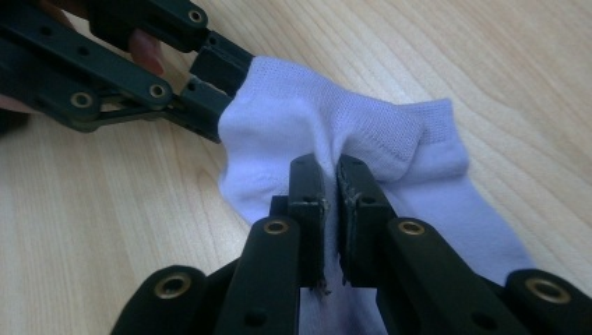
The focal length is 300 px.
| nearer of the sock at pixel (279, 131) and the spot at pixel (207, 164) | sock at pixel (279, 131) |
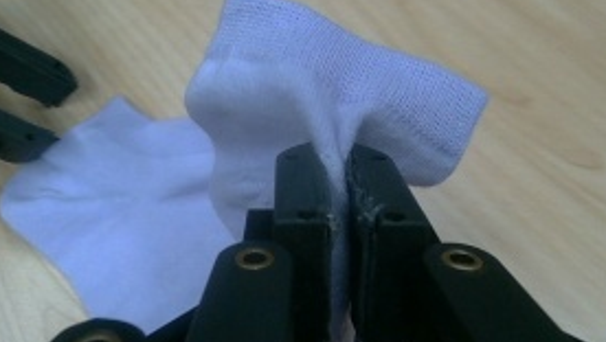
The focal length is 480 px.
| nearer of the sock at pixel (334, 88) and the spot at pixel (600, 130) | sock at pixel (334, 88) |
